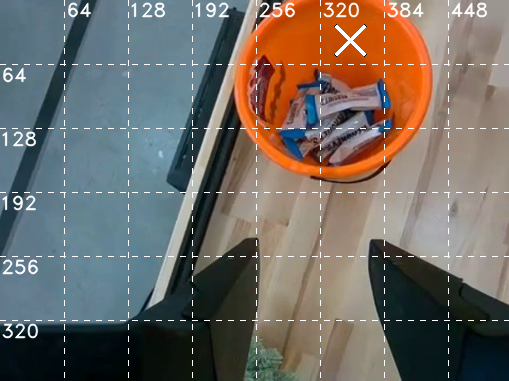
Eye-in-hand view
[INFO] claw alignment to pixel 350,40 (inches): right: 2.2; up: 3.3
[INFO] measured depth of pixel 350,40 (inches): 13.8
